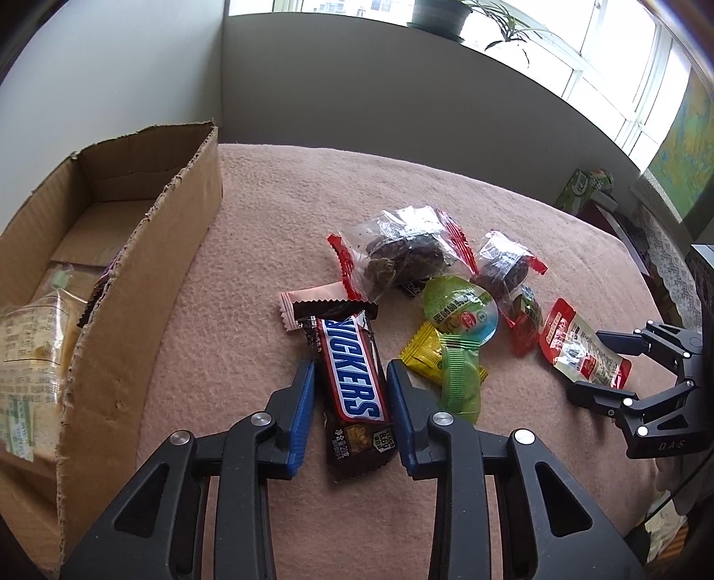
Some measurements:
pixel (566, 156) depth estimate: 23.3 in.
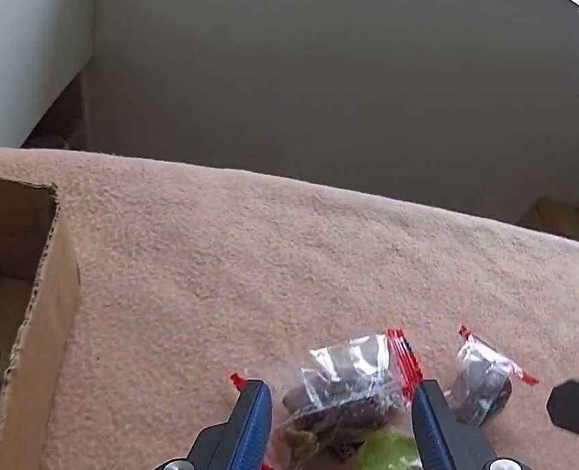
pixel (313, 94) depth estimate: 26.6 in.
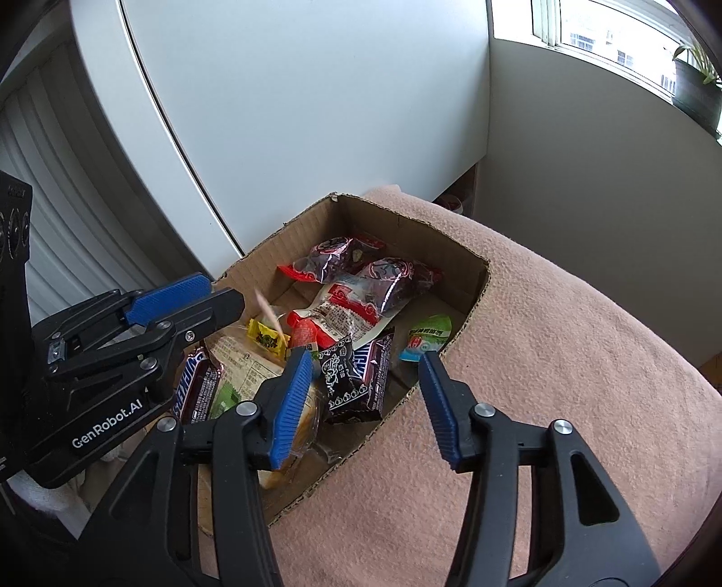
pixel (372, 207) depth estimate: 9.1 in.
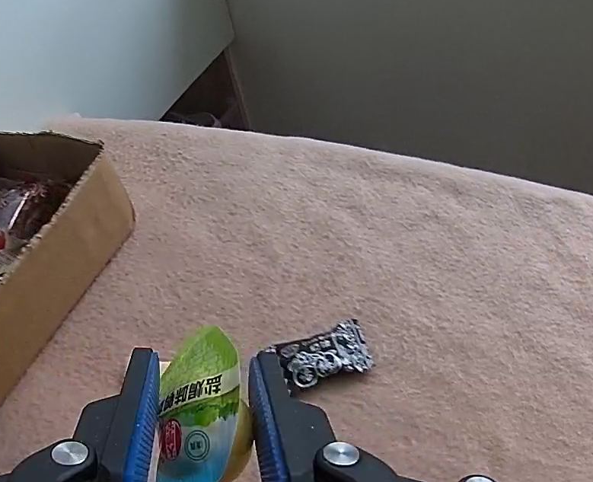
pixel (3, 214) depth estimate: 10.1 in.
